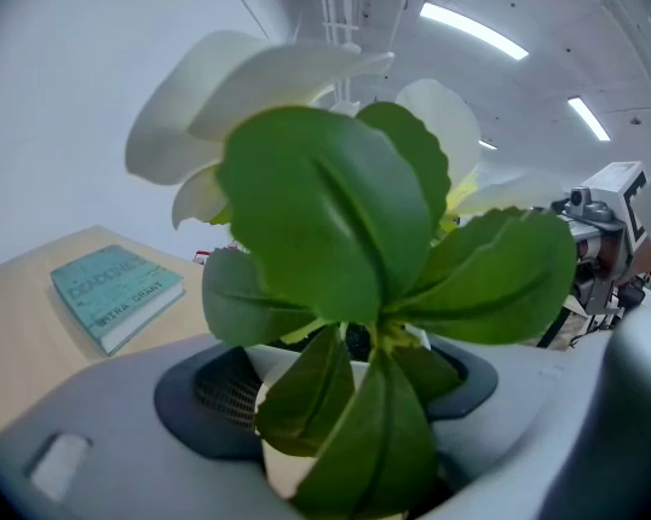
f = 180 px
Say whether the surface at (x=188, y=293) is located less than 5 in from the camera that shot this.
No.
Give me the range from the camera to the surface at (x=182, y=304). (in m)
The surface at (x=182, y=304) sits about 0.248 m away.
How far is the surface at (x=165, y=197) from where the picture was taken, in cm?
Close to 67.0 cm.
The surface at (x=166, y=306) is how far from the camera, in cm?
Its depth is about 22.9 cm.
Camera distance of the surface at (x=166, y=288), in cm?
Somewhere near 23.0 cm.
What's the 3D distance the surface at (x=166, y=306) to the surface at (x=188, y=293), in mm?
approx 48 mm
